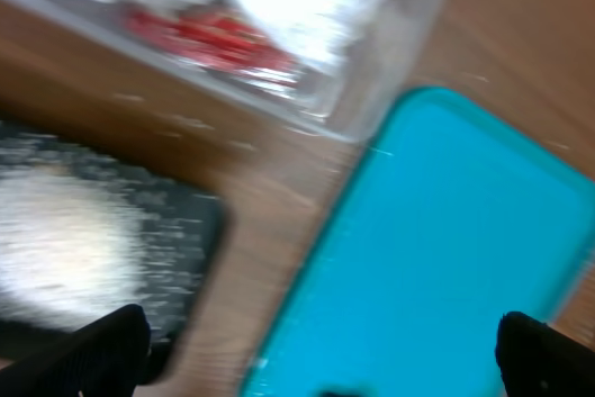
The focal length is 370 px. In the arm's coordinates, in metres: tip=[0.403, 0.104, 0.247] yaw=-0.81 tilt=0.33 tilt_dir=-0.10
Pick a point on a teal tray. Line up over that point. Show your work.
Teal tray: at (469, 227)
Where the gripper would land: (251, 167)
Offset right in the image ≈ 0.228 m
Offset up in the image ≈ -0.071 m
Image right, in the arm's axes = (cos(yaw), sin(yaw)) = (cos(-0.81), sin(-0.81)) = (0.689, -0.724)
Image up, in the arm's axes = (-sin(yaw), cos(yaw)) = (0.724, 0.689)
Move = offset right × image right + offset up × image up = 0.228 × (0.689, -0.724) + (-0.071) × (0.724, 0.689) = (0.106, -0.214) m
Goal = tip + move = (0.403, 0.104) + (0.106, -0.214) = (0.509, -0.110) m
Distance to move = √(0.106² + (-0.214)²) = 0.239 m
Already lined up (within 0.02 m)? 0.239 ≥ 0.02, so no
